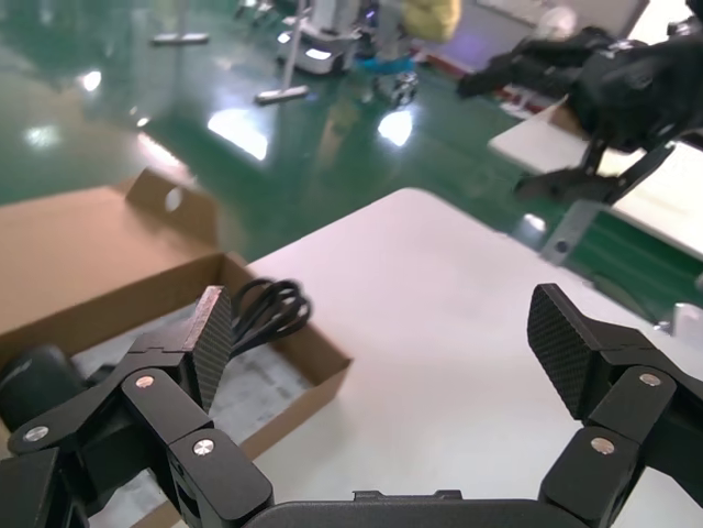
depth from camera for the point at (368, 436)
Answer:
Roughly 427 millimeters.
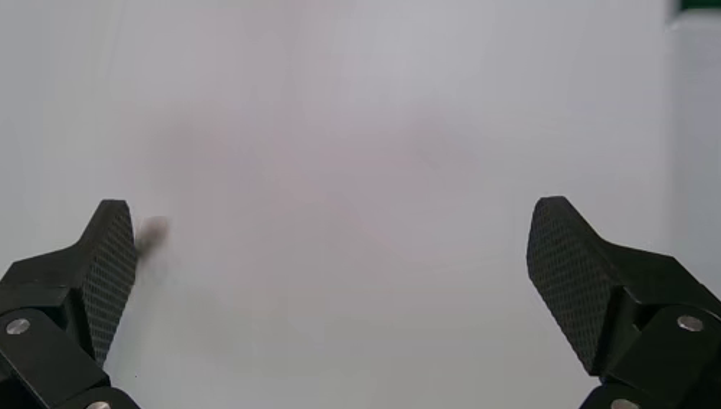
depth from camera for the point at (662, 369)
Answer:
Roughly 101 millimeters.
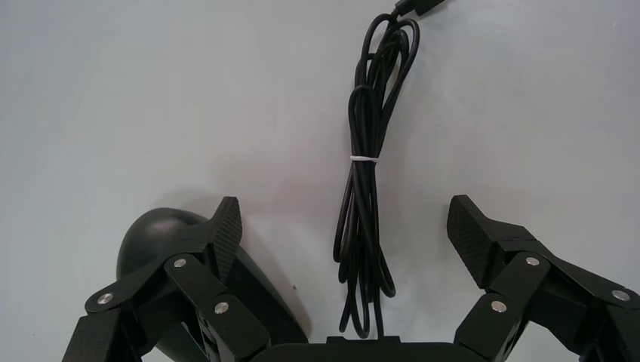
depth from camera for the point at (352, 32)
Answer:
Roughly 161 millimeters.
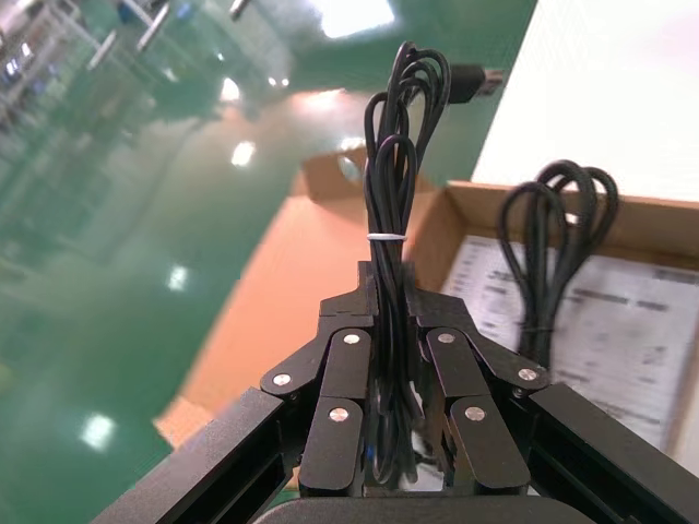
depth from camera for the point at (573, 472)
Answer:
Roughly 93 millimeters.
